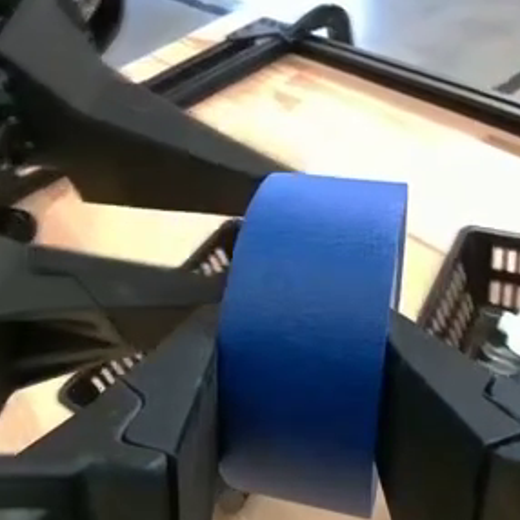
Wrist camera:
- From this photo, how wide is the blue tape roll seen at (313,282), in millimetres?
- 24 mm.
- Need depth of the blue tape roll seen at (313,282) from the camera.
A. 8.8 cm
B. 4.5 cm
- A. 8.8 cm
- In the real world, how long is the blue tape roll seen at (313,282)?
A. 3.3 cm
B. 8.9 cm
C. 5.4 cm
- C. 5.4 cm
